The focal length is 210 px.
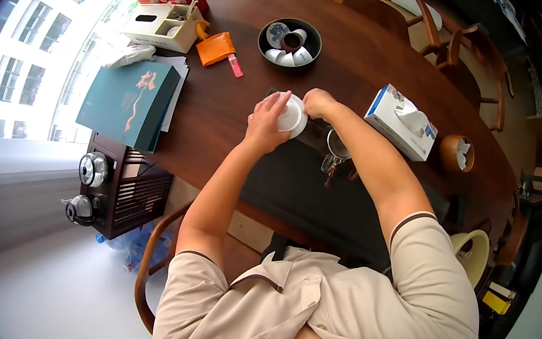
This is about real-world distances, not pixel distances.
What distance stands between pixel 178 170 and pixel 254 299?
1.651 ft

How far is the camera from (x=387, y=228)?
25.6cm

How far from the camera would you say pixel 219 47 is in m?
0.566

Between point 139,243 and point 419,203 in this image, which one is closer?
point 419,203

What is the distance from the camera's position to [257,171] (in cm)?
55.2

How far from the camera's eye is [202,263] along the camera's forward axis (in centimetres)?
26.2

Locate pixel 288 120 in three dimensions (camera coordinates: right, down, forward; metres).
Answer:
(0.038, -0.108, 0.449)

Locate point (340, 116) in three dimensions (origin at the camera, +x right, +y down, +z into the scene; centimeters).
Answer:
(12.7, -9.8, 35.8)

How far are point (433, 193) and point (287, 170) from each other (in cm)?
51.2

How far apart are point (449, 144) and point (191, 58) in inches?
35.52

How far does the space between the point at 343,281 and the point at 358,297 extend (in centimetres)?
4.0

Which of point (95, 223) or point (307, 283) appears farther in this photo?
point (95, 223)

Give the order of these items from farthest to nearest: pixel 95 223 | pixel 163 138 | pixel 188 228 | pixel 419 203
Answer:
pixel 95 223 → pixel 163 138 → pixel 188 228 → pixel 419 203

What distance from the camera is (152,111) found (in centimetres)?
50.9

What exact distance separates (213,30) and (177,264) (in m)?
0.699

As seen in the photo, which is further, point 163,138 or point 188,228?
point 163,138

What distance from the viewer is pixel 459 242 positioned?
0.465 metres

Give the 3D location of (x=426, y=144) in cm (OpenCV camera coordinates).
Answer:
(46.7, -8.2, 49.0)

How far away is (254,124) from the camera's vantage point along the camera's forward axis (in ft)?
1.429

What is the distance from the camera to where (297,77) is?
0.569m

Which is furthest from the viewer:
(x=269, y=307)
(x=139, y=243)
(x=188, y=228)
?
(x=139, y=243)

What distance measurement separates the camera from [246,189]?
1.849ft

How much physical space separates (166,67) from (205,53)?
134mm
